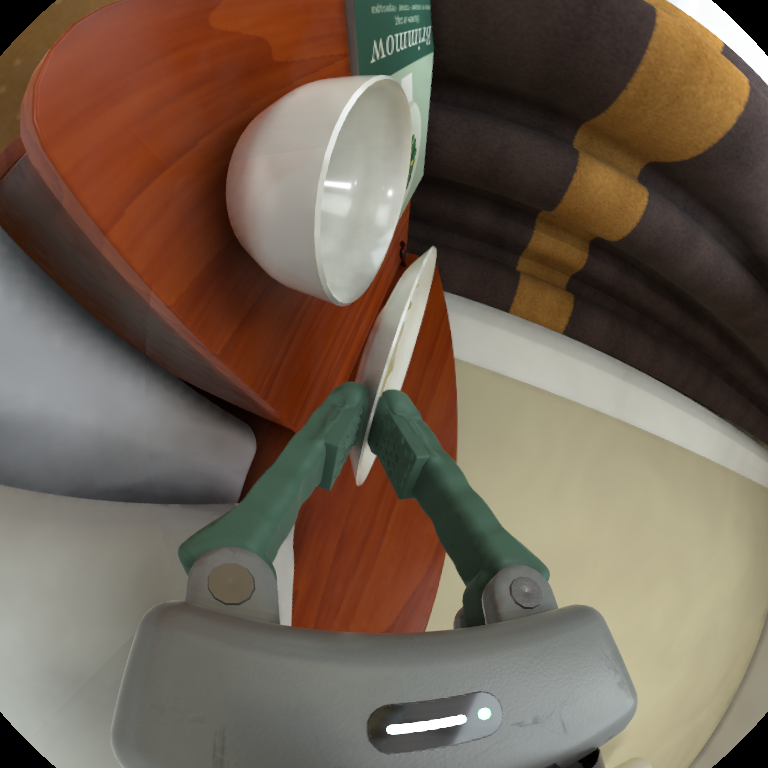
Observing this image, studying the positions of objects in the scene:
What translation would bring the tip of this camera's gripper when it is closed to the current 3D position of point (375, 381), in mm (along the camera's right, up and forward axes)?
(4, 14, -16)

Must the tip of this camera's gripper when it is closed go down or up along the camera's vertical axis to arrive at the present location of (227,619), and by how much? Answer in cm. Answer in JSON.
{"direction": "down", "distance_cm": 2.1}

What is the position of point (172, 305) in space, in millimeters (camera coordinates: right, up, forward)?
(-90, 33, 105)

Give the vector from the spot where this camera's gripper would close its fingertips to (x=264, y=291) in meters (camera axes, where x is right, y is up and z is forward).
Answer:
(-0.067, 0.070, 0.037)

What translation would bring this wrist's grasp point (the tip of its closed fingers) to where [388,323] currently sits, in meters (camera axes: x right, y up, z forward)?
(0.009, 0.038, -0.012)

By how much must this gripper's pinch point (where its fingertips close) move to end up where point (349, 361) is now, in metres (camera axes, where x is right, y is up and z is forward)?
(-0.043, 0.045, 0.301)

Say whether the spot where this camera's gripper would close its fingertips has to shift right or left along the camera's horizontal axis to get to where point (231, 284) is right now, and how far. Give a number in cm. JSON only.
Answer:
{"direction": "left", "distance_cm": 7.3}

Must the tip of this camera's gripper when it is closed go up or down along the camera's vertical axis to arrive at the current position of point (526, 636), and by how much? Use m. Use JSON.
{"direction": "down", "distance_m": 0.030}

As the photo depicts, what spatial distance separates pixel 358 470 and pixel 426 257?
0.104 metres

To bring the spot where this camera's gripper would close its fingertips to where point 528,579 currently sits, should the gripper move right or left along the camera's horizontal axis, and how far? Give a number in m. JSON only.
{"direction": "right", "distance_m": 0.042}

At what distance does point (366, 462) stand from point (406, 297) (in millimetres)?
125

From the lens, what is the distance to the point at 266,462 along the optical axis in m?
0.420

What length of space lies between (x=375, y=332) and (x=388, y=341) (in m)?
0.020

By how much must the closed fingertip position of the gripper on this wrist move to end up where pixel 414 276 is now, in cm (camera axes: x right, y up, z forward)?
(2.0, 5.9, -1.0)

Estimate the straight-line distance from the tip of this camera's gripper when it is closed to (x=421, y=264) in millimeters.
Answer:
71

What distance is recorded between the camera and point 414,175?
38.2 centimetres

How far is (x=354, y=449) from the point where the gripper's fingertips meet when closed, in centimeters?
1.9

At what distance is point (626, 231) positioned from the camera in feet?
1.192

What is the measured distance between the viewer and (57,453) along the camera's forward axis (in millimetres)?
99

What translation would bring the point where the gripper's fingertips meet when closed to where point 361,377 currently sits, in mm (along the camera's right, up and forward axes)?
(-3, 16, -1)
